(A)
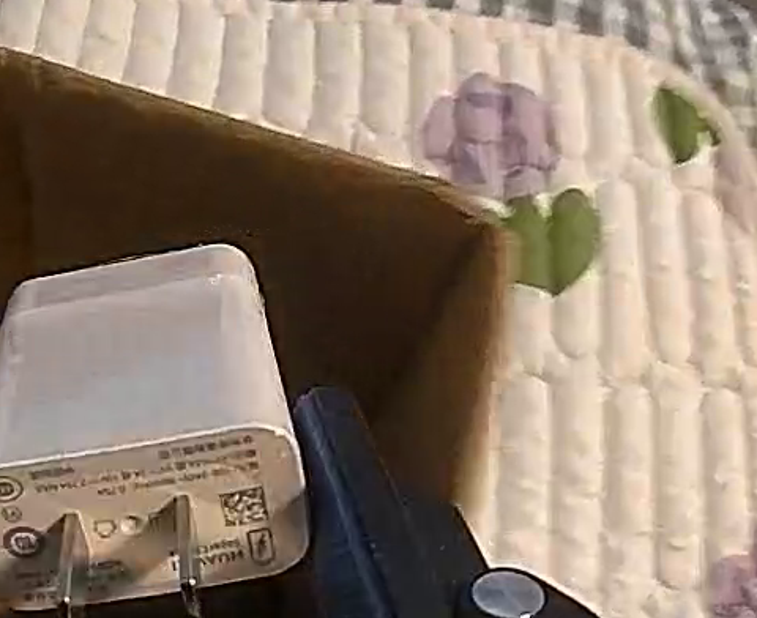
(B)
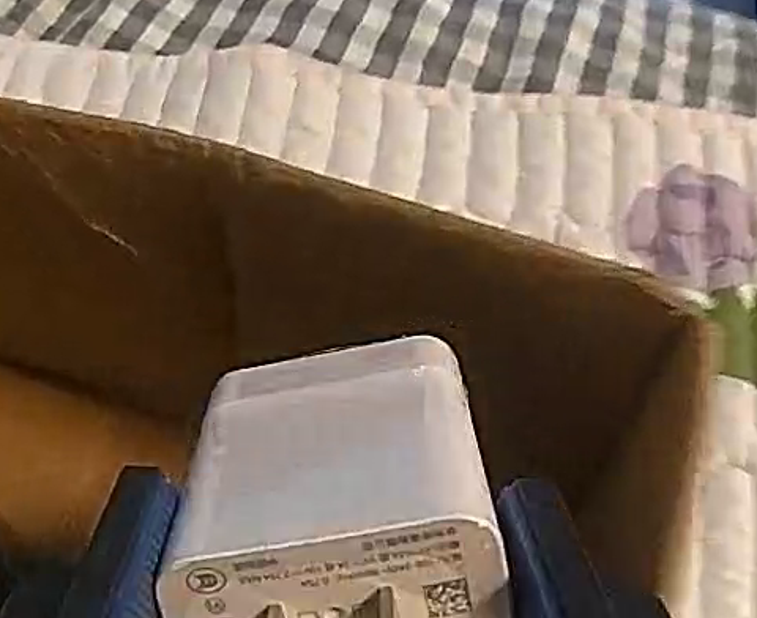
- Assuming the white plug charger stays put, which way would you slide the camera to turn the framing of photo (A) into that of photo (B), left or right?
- Left
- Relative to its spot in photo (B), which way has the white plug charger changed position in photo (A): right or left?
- Left
